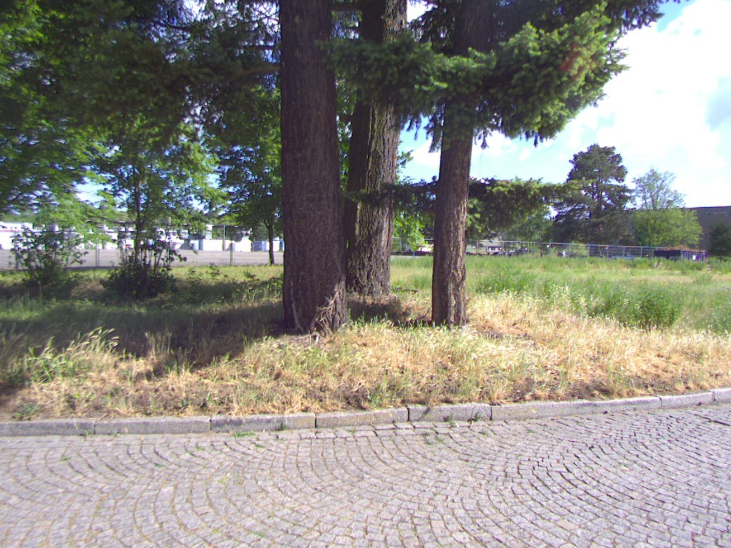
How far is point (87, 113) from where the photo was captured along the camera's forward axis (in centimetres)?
523

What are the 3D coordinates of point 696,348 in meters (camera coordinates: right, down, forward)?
(4.45, 0.96, 7.81)

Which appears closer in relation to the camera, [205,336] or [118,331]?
[205,336]

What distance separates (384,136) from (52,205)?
1548 centimetres

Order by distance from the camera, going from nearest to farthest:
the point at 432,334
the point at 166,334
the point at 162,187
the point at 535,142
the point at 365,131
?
1. the point at 166,334
2. the point at 432,334
3. the point at 535,142
4. the point at 365,131
5. the point at 162,187

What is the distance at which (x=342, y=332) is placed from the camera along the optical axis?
21.4 ft

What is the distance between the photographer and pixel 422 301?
9106 mm

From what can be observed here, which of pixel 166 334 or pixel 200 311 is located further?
pixel 200 311

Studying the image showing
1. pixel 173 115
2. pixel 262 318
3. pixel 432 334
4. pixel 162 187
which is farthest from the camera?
pixel 162 187

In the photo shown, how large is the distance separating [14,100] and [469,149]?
20.9 ft

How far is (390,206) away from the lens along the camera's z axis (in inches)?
336

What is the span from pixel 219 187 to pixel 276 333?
18.2 m

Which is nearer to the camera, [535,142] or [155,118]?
[155,118]

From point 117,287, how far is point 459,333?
27.8ft

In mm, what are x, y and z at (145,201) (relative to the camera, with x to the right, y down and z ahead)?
(-9661, -3060, 23697)

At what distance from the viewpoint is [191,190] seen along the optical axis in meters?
25.9

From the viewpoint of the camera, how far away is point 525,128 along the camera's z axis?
6.71 m

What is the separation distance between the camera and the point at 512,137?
6637mm

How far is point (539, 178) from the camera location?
804 cm

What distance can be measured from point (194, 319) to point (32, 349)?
209 cm

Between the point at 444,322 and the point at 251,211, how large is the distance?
17.8 feet

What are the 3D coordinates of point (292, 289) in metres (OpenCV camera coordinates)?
(-0.90, 0.17, 6.69)

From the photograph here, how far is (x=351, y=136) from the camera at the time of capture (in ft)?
32.3
